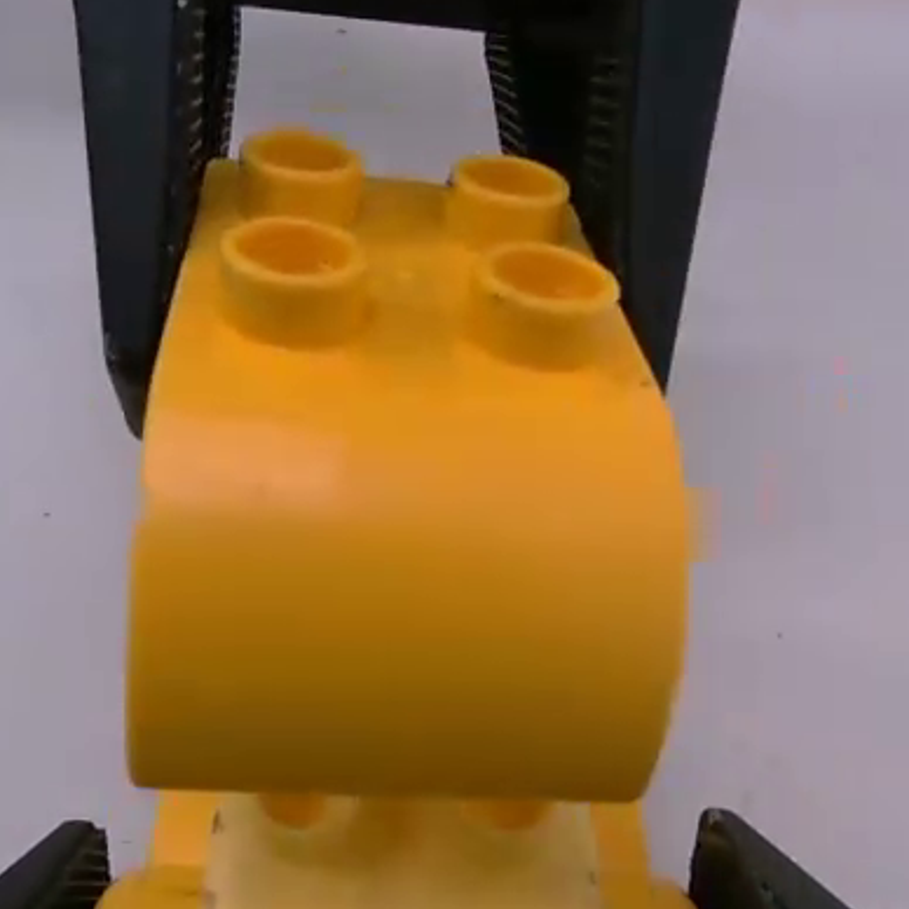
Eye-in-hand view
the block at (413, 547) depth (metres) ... 0.052
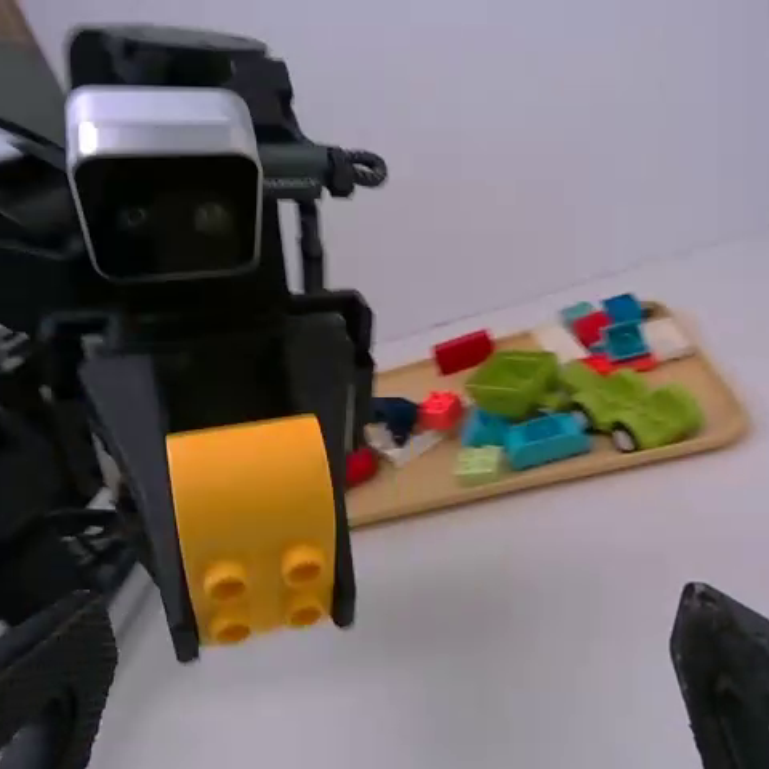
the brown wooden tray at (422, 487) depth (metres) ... 0.520
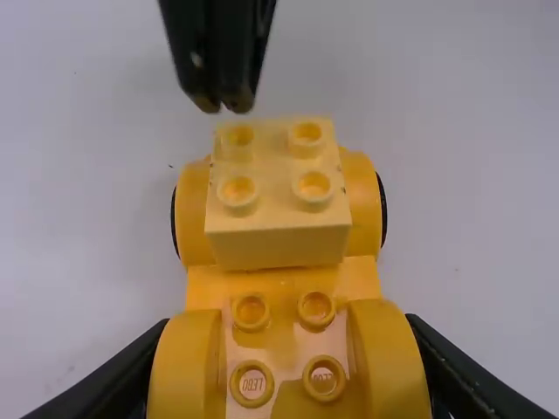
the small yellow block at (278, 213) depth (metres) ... 0.075
